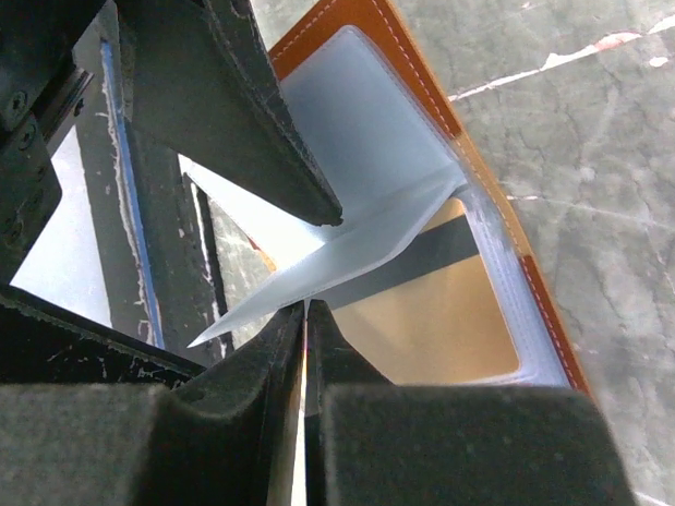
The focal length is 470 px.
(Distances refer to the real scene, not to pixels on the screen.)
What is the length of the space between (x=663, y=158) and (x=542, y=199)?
3.1cm

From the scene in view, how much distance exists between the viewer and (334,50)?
0.428ft

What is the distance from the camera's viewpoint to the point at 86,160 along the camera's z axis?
31.1cm

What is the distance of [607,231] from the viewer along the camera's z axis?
135 millimetres

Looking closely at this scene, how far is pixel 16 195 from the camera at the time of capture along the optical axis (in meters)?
0.107

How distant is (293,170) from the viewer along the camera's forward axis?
139 mm

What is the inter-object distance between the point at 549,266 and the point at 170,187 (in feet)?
0.657

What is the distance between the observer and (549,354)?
14.3 cm

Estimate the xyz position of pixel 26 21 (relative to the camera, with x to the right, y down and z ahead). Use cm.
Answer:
(-5.6, -4.1, 8.2)

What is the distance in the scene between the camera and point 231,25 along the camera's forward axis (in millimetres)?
107

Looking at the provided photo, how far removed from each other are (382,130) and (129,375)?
0.095m

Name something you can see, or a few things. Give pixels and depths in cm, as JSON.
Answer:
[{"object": "tan panel", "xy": [441, 328], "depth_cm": 14.6}]

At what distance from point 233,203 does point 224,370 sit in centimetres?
11.4

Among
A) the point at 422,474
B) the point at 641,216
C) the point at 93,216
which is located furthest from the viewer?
the point at 93,216

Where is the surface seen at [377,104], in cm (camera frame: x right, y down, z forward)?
(1.2, -4.3, 13.7)

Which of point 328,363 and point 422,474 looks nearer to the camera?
point 422,474

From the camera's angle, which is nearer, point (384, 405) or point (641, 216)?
point (384, 405)

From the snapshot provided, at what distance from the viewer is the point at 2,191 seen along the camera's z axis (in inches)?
3.93
